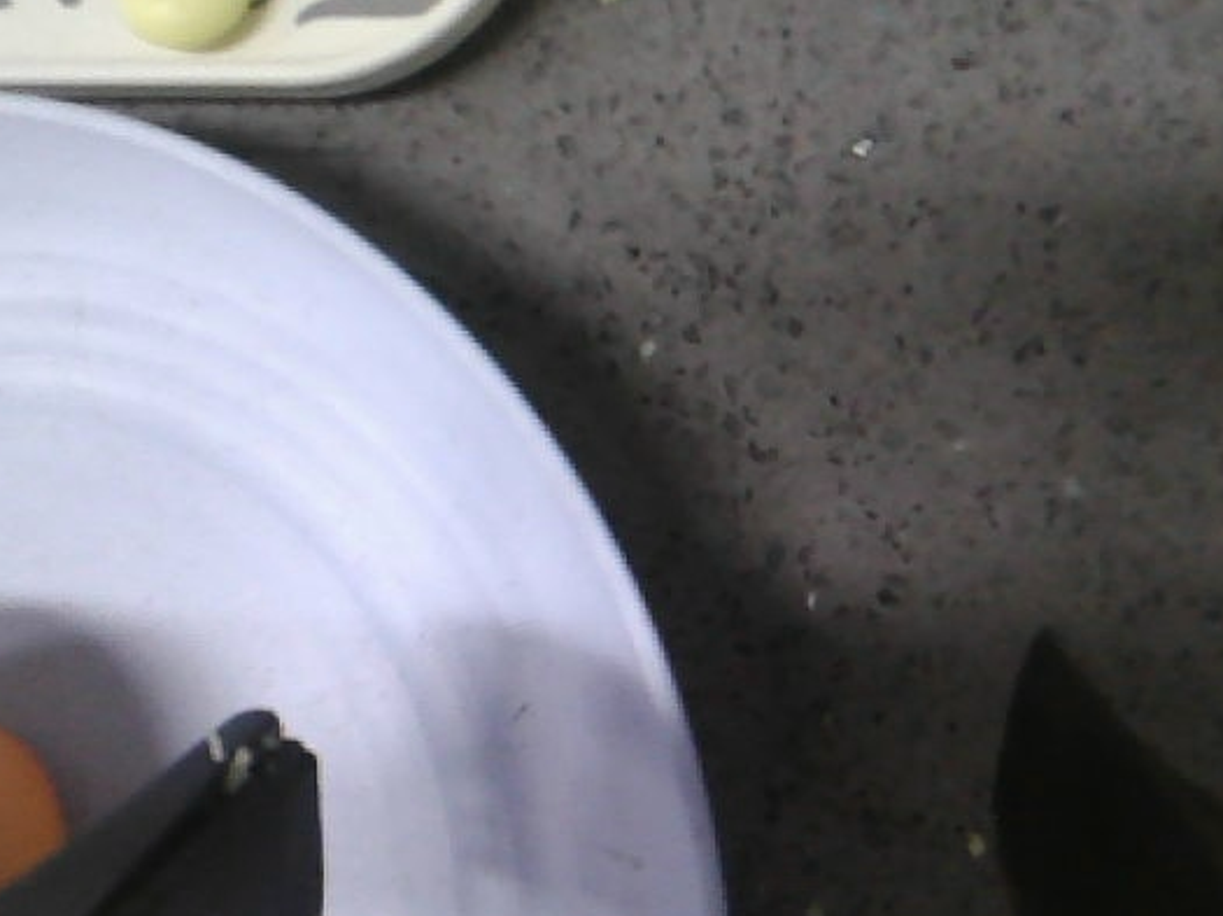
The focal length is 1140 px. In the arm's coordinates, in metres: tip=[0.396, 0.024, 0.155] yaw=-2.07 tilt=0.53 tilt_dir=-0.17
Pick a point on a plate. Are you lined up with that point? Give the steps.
Plate: pixel (210, 474)
Spot straight below the gripper: (663, 781)
Error right in the picture ≈ -0.068 m
Error up in the picture ≈ 0.039 m
Picture right, in the arm's axes = (cos(yaw), sin(yaw)) = (cos(-2.07), sin(-2.07)) = (-0.479, -0.878)
Picture up, in the arm's axes = (-sin(yaw), cos(yaw)) = (0.878, -0.479)
Move = error right * picture right + error up * picture up = -0.068 * (-0.479, -0.878) + 0.039 * (0.878, -0.479) = (0.067, 0.041) m
New position = tip + move = (0.396, 0.024) + (0.067, 0.041) = (0.463, 0.065) m
Length of the move = sqrt(0.067^2 + 0.041^2) = 0.079 m
Lined up (within 0.02 m)? 0.079 >= 0.02, so no
